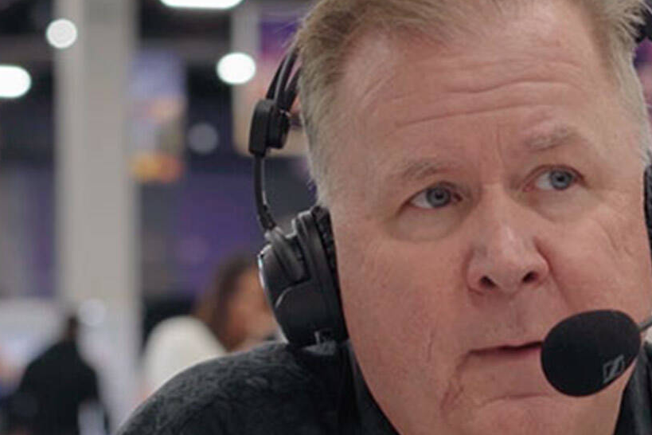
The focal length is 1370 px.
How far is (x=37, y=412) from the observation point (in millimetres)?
7246

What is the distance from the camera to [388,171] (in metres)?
1.03

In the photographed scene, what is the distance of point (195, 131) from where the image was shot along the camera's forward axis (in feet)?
67.2

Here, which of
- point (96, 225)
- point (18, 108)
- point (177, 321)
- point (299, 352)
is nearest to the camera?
point (299, 352)

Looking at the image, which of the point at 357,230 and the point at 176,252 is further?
the point at 176,252

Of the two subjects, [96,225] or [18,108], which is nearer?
[96,225]

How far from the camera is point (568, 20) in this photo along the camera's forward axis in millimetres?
1063

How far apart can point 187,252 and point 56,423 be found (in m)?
13.6

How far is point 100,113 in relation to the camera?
30.7ft

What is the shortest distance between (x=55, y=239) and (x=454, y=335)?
19.8m

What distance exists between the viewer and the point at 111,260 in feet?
30.6

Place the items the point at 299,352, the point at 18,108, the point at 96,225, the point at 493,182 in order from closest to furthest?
1. the point at 493,182
2. the point at 299,352
3. the point at 96,225
4. the point at 18,108

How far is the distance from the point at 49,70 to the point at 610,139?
55.7 ft

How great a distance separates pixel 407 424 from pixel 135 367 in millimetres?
8322

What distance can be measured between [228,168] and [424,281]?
20028 millimetres

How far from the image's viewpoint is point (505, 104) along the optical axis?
101cm

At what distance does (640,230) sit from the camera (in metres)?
1.06

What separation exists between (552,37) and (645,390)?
323 millimetres

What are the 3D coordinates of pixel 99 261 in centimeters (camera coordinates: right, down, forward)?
(-153, 30, 932)

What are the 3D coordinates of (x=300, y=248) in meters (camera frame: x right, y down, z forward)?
(-0.02, 0.03, 1.21)

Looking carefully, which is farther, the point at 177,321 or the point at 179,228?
the point at 179,228

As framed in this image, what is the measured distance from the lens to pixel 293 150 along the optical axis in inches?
193

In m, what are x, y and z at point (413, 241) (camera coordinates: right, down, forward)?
(0.07, 0.02, 1.02)
